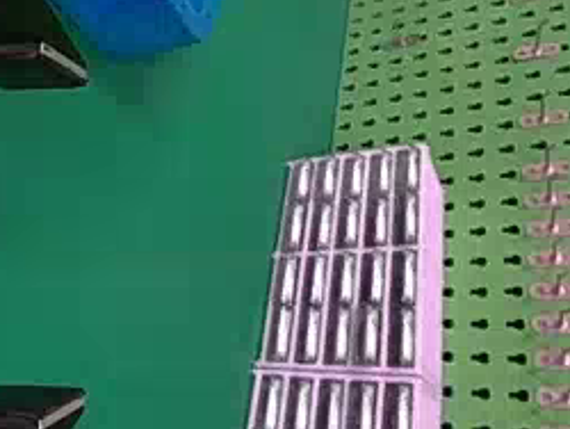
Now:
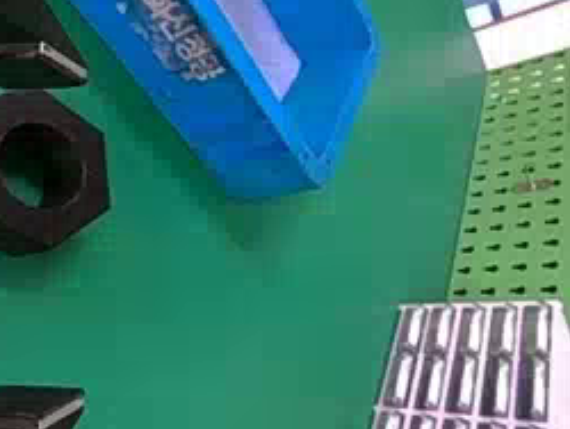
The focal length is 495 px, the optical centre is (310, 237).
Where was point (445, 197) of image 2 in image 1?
[326, 52]
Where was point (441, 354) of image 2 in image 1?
[328, 201]
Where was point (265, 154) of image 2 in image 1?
[143, 7]
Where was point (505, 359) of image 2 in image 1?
[382, 198]
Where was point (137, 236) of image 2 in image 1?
[21, 101]
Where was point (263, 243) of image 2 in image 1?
[151, 105]
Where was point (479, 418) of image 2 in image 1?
[364, 249]
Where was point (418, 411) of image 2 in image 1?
[312, 254]
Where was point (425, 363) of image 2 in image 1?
[315, 210]
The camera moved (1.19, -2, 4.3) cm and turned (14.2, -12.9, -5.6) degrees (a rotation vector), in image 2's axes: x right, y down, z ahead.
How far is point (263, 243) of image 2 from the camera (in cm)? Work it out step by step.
In image 1: (151, 105)
Lens distortion: small
With the camera's turn undone = (151, 105) rotated by (-14.2, 12.9, 5.6) degrees = (278, 225)
Parallax in y = 225 - 243 = -18 px
Pixels from centre = 225 - 237 = -12 px
Depth = (focal length × move down - pixels from centre × move ahead) / parallax = (495 × (-2) - (-12) × 4.3) / (-18) = (-990 - (-51.6)) / (-18) = -938.4 / (-18) = 52.1 cm
